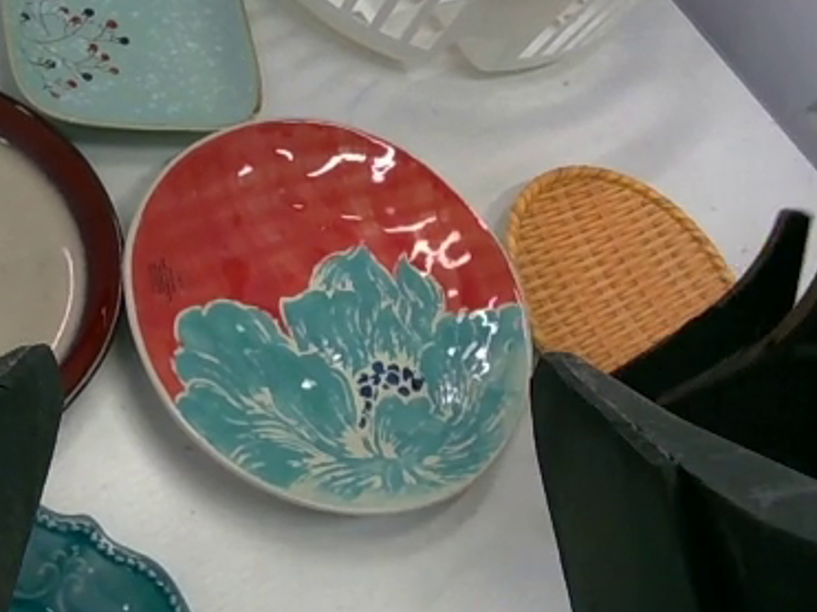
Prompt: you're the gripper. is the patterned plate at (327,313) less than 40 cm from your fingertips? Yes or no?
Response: yes

